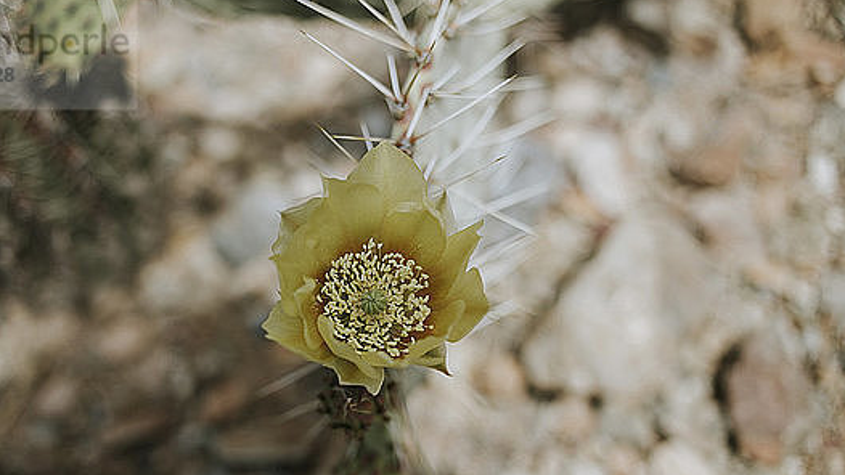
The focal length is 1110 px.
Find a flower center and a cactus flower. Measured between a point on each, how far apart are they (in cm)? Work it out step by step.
Flower center: pixel (376, 299), depth ≈ 32.2 cm
Cactus flower: pixel (373, 273), depth ≈ 32.3 cm
Gap in the image plane ≈ 0.8 cm
Depth gap = 32.3 - 32.2 = 0.1 cm
Total distance = √(gap in the image plane² + depth gap²) = √(0.8² + 0.1²) = 0.8 cm
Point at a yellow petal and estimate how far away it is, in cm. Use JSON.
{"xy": [309, 251], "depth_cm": 30.6}
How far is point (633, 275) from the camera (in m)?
0.467
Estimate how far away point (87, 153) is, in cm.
47.1
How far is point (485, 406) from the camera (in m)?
0.469
